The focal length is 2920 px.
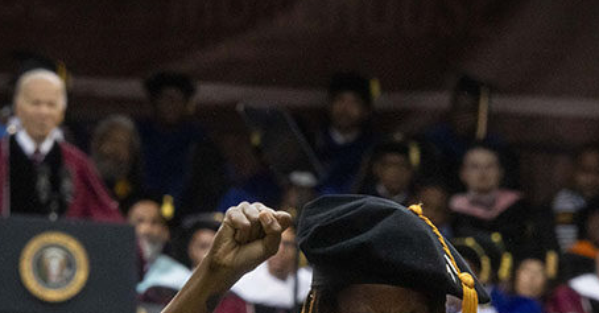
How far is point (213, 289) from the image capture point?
470 centimetres

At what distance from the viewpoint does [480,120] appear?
18578 millimetres

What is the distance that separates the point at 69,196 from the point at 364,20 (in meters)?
5.87

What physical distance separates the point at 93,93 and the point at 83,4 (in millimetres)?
593

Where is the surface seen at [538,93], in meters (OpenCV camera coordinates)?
(1.60, -0.42, 19.53)

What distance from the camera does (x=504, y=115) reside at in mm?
19440

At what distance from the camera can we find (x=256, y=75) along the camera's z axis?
770 inches

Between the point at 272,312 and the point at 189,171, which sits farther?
the point at 189,171

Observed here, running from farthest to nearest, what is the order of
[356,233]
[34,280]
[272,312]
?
[272,312] > [34,280] > [356,233]

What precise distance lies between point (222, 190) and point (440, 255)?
13.1 metres

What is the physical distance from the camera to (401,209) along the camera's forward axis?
479cm

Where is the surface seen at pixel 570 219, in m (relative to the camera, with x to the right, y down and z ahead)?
(1.66, 0.39, 17.93)

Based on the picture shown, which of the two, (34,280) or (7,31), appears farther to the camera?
(7,31)

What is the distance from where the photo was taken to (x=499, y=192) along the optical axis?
17554mm

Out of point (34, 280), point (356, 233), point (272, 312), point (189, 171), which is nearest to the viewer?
point (356, 233)

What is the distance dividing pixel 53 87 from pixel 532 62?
6666 millimetres

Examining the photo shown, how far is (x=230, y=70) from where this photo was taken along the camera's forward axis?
19465 millimetres

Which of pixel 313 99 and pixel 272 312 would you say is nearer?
pixel 272 312

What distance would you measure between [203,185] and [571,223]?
227 centimetres

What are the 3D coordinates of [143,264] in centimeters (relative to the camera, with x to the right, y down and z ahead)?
(-73, 50, 1357)

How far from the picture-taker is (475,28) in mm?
19308

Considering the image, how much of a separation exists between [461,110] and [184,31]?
2.06m

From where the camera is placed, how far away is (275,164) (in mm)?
13332
